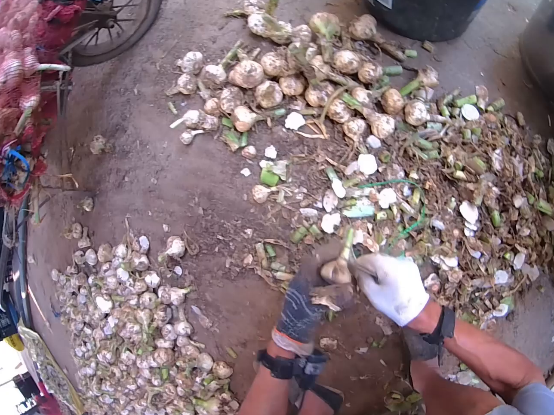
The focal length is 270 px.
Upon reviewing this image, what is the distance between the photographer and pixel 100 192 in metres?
0.754

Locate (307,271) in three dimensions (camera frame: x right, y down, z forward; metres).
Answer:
(0.044, 0.094, 0.380)

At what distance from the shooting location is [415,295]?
0.316 m

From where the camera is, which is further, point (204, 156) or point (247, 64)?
point (204, 156)

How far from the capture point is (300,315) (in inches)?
13.30

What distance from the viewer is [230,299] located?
0.632m

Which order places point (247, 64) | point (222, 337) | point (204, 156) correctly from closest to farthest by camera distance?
point (247, 64) → point (204, 156) → point (222, 337)

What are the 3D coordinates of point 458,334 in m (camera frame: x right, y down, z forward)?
(0.249, 0.180, 0.274)

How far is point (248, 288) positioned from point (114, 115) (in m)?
0.676

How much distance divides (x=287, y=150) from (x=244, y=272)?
0.294m

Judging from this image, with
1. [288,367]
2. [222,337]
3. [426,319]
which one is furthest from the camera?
[222,337]

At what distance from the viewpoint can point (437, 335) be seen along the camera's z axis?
286mm

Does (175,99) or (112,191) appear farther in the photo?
(112,191)

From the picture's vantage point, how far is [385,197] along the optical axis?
0.468m

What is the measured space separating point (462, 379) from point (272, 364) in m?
0.531

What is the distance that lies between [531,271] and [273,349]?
1.916 ft

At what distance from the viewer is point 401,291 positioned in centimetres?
31.1

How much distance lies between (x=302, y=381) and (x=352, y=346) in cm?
23.7

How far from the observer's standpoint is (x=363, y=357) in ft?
1.771

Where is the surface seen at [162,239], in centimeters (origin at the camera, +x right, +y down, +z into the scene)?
(-31.5, 8.5, 67.4)

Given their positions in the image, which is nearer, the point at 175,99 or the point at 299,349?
the point at 299,349

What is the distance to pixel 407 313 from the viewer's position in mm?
313

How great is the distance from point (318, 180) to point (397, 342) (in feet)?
1.361
